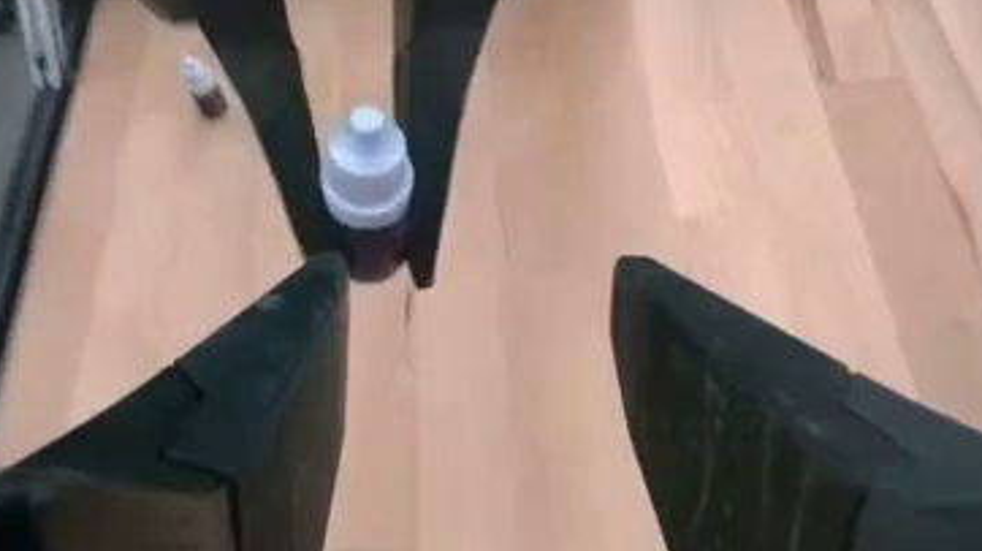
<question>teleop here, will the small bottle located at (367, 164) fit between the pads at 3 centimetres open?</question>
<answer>Yes</answer>
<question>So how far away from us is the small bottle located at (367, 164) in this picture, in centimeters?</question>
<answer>The image puts the small bottle located at (367, 164) at a depth of 16.2 centimetres.</answer>
